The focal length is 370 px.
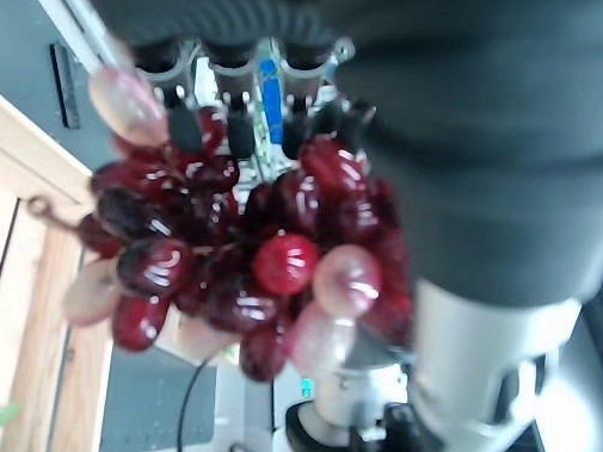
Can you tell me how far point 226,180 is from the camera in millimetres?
166

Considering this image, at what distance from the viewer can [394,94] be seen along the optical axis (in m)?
0.06

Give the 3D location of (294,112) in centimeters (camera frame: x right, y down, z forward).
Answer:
(-0.3, -4.9, 16.8)

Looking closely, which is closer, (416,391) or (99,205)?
(416,391)

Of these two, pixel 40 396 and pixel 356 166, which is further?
pixel 40 396

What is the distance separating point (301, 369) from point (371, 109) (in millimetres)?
122

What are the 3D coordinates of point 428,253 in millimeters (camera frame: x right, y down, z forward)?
(26, 6, 78)

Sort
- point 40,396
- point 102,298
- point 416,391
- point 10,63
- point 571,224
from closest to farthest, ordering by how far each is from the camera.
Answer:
point 571,224
point 416,391
point 102,298
point 40,396
point 10,63

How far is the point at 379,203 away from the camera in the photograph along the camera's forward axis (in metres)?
0.15

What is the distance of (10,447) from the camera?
33.7 cm

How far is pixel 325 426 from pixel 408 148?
299 millimetres

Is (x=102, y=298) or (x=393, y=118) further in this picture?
(x=102, y=298)

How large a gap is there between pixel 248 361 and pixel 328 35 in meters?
0.13

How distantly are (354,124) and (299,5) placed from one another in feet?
0.31

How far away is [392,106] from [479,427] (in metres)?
0.09

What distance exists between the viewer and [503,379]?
9.0cm

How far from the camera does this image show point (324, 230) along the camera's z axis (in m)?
0.16

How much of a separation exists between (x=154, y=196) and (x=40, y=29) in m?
0.60

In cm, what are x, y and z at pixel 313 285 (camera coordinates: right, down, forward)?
(0.5, 2.4, 14.7)

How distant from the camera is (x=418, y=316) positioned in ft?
0.30

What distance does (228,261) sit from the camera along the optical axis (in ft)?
0.51

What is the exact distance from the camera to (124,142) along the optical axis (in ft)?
0.57

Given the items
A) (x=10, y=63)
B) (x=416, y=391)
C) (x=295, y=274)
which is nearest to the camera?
(x=416, y=391)
